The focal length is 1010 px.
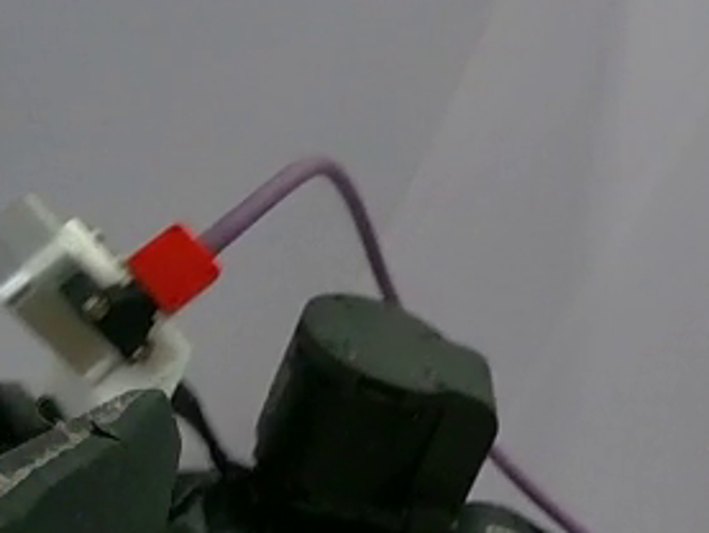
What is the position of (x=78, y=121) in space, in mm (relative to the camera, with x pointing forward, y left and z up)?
(787, 204, 108)

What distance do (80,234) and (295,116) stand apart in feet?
2.15

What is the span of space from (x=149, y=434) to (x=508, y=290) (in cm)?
87.0

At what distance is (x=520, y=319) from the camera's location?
984 millimetres

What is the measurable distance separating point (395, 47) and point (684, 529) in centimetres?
51.7

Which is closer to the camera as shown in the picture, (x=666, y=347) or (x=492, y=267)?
(x=666, y=347)

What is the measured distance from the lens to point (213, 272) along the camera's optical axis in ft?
0.93

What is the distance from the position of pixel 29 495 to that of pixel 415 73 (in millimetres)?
911

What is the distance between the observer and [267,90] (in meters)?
0.89

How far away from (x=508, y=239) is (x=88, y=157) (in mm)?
406

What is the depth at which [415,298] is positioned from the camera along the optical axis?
3.528 feet

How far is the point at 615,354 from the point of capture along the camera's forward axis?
91.4cm

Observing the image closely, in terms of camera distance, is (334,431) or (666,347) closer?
(334,431)

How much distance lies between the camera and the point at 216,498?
12.97 inches

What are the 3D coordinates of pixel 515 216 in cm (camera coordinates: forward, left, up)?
(99.0, -16.1, 4.9)

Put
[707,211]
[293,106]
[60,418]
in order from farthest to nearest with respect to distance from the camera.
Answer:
[293,106] → [707,211] → [60,418]

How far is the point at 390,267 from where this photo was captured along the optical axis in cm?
109.8

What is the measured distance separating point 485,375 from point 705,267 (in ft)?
1.91

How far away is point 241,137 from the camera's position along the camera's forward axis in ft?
2.95

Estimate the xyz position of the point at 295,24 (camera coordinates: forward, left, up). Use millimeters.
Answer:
(867, 47, 203)

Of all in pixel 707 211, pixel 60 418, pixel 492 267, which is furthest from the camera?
pixel 492 267

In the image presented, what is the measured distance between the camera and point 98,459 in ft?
0.41

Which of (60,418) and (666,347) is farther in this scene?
(666,347)
